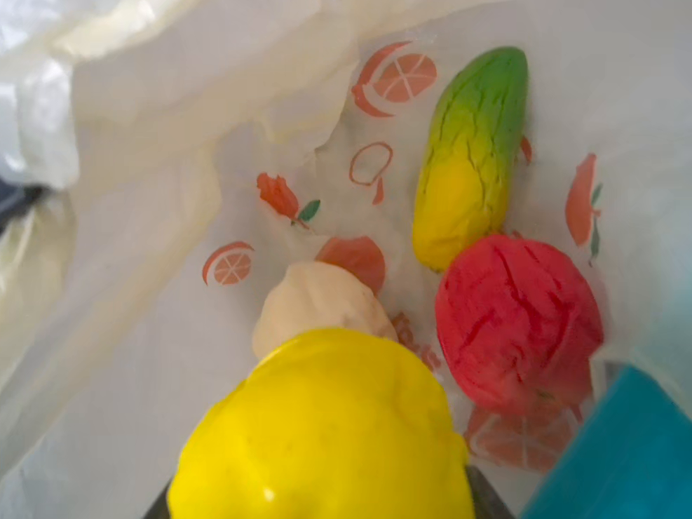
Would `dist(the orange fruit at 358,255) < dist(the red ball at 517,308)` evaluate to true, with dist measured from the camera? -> No.
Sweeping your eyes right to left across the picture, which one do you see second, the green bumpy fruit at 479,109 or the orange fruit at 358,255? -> The orange fruit.
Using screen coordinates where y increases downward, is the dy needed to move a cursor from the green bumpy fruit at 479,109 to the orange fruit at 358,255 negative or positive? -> Positive.
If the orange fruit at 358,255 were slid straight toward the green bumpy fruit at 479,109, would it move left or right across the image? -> Right.
